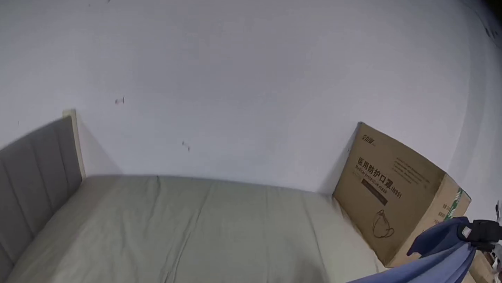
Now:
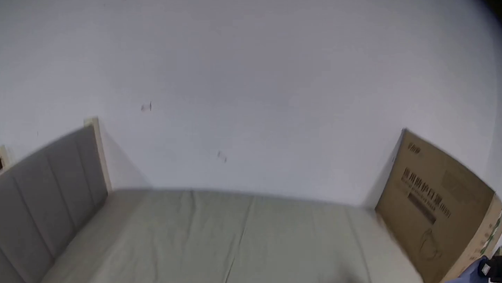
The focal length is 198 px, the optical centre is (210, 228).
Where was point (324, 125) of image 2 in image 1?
[280, 118]
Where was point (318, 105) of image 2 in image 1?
[275, 100]
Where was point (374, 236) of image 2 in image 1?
[328, 218]
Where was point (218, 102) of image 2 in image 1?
[184, 97]
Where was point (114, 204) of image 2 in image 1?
[87, 189]
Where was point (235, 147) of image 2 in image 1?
[198, 138]
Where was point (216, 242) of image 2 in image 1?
[177, 218]
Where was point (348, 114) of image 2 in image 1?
[303, 109]
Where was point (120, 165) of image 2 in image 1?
[94, 153]
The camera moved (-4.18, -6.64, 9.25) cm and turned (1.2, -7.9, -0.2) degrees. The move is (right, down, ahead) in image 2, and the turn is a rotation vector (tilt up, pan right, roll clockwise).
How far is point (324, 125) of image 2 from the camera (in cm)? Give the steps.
Same point in image 1: (280, 118)
Lens distortion: too large to triangulate
Estimated depth ≈ 69.0 cm
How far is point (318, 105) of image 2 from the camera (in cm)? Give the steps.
Same point in image 1: (275, 100)
Lens distortion: too large to triangulate
Estimated depth ≈ 64.2 cm
